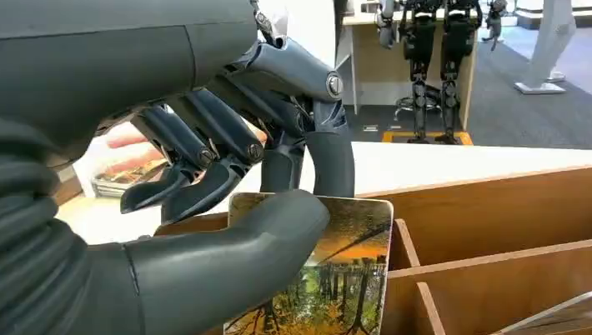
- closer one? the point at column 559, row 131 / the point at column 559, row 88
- The point at column 559, row 131
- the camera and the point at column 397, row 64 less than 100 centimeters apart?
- No
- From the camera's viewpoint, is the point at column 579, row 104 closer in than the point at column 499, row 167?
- No
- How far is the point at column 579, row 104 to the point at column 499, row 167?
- 278 centimeters
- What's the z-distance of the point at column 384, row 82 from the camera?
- 261 centimeters
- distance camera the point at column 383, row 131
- 235 centimeters
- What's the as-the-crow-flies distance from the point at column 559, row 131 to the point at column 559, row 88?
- 83 centimeters
